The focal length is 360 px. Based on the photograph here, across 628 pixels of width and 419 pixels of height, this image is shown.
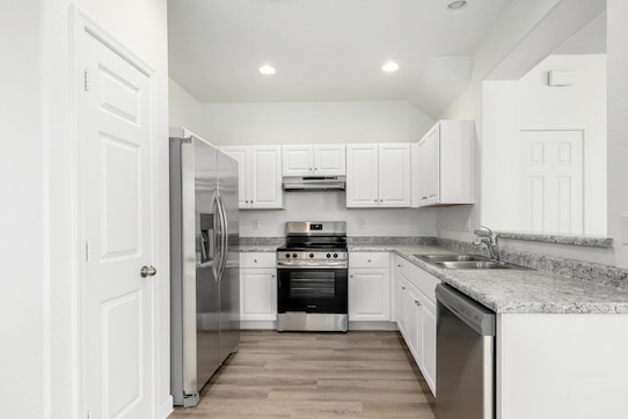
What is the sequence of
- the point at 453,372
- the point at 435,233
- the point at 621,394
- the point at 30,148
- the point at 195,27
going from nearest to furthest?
1. the point at 621,394
2. the point at 30,148
3. the point at 453,372
4. the point at 195,27
5. the point at 435,233

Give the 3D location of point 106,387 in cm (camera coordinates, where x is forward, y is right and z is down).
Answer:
(173, -99, 85)

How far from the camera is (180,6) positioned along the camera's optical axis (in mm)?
2632

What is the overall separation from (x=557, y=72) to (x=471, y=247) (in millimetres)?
1985

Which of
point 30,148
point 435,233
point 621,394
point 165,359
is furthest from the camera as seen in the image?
point 435,233

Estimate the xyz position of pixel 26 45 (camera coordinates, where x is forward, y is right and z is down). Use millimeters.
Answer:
(1408, -1067, -607)

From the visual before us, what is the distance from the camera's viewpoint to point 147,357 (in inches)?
83.2

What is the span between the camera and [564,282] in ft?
5.36

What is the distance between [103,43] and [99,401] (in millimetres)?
1677

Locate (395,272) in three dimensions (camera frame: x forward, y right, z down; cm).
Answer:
(386, 90, 69)

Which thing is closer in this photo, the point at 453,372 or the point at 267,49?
the point at 453,372

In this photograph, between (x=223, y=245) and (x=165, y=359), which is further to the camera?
(x=223, y=245)

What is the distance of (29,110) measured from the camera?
1404 mm

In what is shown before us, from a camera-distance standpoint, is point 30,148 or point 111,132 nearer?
point 30,148

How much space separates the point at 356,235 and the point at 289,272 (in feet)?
3.72

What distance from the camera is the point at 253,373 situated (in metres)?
2.89

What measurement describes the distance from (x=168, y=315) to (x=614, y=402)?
2.31 meters

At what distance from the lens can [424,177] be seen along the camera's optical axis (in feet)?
12.2

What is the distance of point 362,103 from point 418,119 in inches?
29.8

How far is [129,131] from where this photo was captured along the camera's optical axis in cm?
198

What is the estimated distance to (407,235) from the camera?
4.57 metres

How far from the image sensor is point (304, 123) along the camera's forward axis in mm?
4693

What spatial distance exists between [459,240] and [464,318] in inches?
87.1
